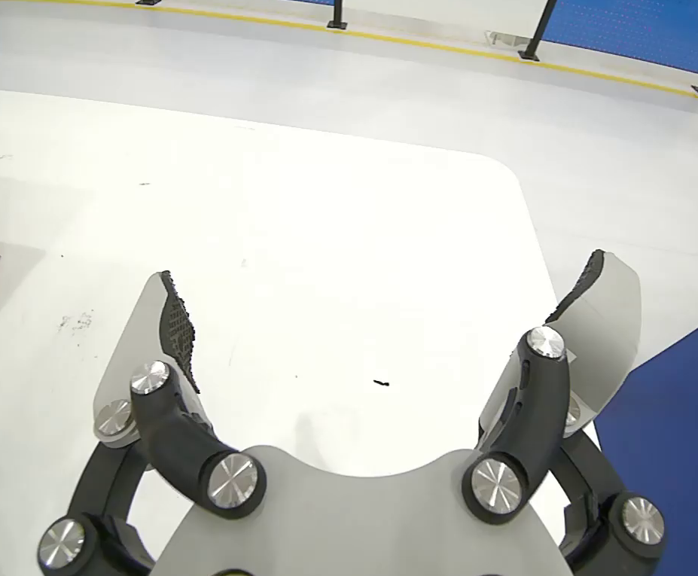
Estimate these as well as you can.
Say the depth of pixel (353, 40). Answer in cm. 217.2 centimeters.
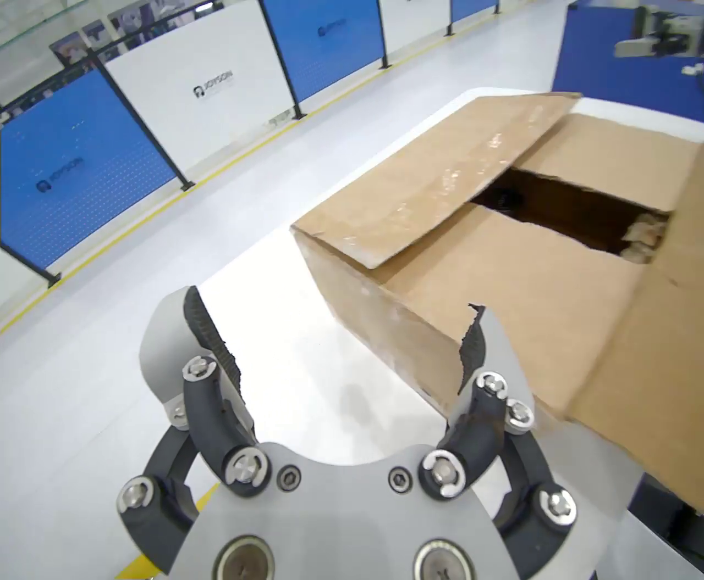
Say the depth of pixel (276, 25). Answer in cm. 224.6 centimeters.
